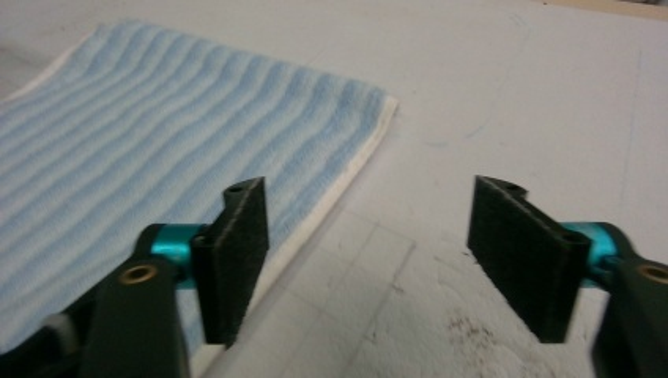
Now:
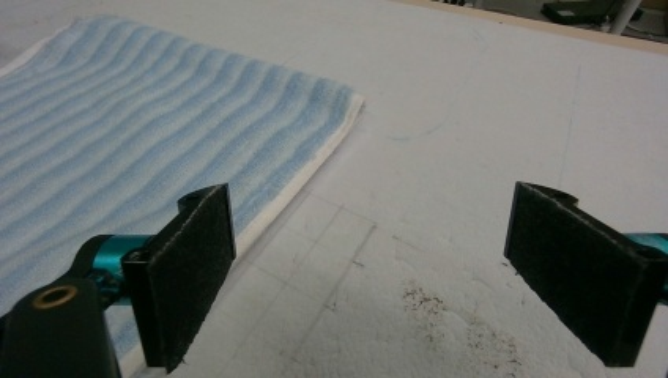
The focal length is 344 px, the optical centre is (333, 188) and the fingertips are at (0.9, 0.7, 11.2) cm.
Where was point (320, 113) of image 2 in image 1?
[350, 119]
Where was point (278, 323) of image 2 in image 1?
[315, 356]
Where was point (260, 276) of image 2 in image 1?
[294, 302]
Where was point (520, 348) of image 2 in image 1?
out of view
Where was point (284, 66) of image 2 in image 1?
[310, 67]
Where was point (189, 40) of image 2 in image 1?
[212, 42]
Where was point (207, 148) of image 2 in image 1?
[234, 162]
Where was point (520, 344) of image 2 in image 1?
out of view
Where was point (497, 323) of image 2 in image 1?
[555, 360]
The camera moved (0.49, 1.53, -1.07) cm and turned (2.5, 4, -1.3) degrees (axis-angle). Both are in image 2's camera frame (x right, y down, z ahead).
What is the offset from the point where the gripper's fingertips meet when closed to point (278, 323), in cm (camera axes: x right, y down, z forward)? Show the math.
Match in image 1: (315, 356)
Lens distortion: small
With the camera's turn undone = (315, 356) rotated by (-2.5, -4, 1.3) degrees = (286, 375)
Shift in y = 375 − 323 = 52 px
Pixels from centre = 375 − 188 = 187 px
Depth = (focal length × move down − pixels from centre × move ahead) / shift = (344 × 1.53 − 187 × (-1.07)) / 52 = (526.32 − (-200.09)) / 52 = 726.41 / 52 = 14.0 cm
Right of the camera = (x − centre x) × depth / focal length = (278 − 333) × 14.0 / 344 = -2.2 cm
Down from the camera = (y − centre y) × depth / focal length = (323 − 188) × 14.0 / 344 = 5.5 cm
From the fingertips = (right, down, depth) − fingertips = (-2.2, 5.5, 14.0) − (0.9, 0.7, 11.2) = (-3.1, 4.8, 2.8) cm
Between the fingers? no
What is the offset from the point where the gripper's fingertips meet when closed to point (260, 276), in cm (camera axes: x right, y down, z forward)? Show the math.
Match in image 1: (294, 302)
Lens distortion: small
With the camera's turn undone = (294, 302) rotated by (-2.5, -4, 1.3) degrees = (266, 319)
Shift in y = 319 − 276 = 43 px
Pixels from centre = 319 − 188 = 131 px
Depth = (focal length × move down − pixels from centre × move ahead) / shift = (344 × 1.53 − 131 × (-1.07)) / 43 = (526.32 − (-140.17)) / 43 = 666.49 / 43 = 15.5 cm
Right of the camera = (x − centre x) × depth / focal length = (260 − 333) × 15.5 / 344 = -3.3 cm
Down from the camera = (y − centre y) × depth / focal length = (276 − 188) × 15.5 / 344 = 4.0 cm
From the fingertips = (right, down, depth) − fingertips = (-3.3, 4.0, 15.5) − (0.9, 0.7, 11.2) = (-4.2, 3.3, 4.3) cm
Between the fingers? no
